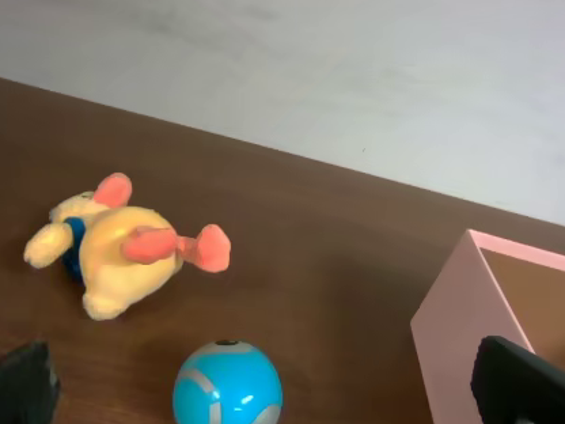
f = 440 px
Give me the depth of the ball at (227, 394). Use inches. Round it.

Roughly 8 in

So how far away from us is the spot at (289, 333) in this picture (inches)? Round it.

Roughly 13 in

Compare the spot at (454, 379) with the spot at (337, 238): which one is closer to the camera?

The spot at (454, 379)

